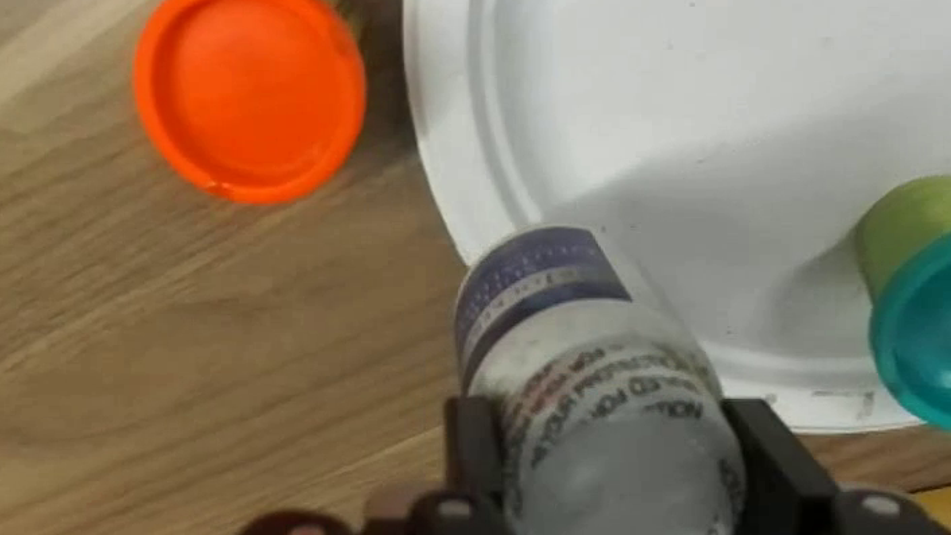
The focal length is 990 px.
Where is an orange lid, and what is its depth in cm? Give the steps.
Location: (248, 72)
Edges: (133, 74), (364, 97)
Size in the image = √((364 − 133)² + (97 − 74)²) = 232 px
Physical size ≈ 5.1 cm
Distance = focal length × physical size ÷ size in the image = 990 × 5.1 ÷ 232 = 21.8 cm
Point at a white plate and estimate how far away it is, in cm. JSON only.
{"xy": [745, 24], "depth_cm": 24.5}
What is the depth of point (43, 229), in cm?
30.2
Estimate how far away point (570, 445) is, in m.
0.148
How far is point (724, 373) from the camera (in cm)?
27.9
